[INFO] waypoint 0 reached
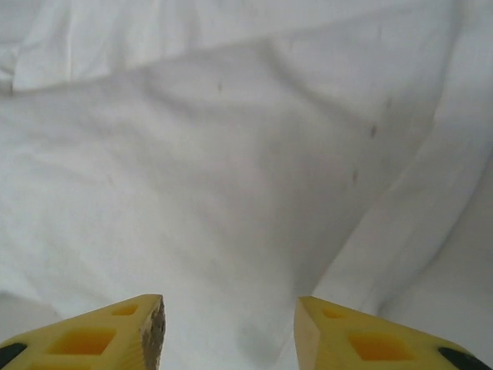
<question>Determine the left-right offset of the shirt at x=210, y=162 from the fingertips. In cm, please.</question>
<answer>left 1</answer>
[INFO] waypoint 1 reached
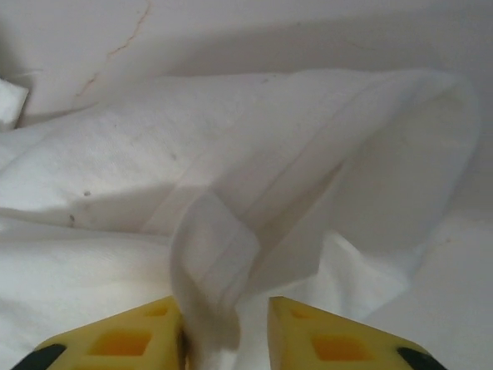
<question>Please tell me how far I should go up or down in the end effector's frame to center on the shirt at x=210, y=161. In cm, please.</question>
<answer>up 4</answer>
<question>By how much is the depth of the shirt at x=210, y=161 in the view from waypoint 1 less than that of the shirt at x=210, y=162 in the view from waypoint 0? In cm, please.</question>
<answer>9</answer>
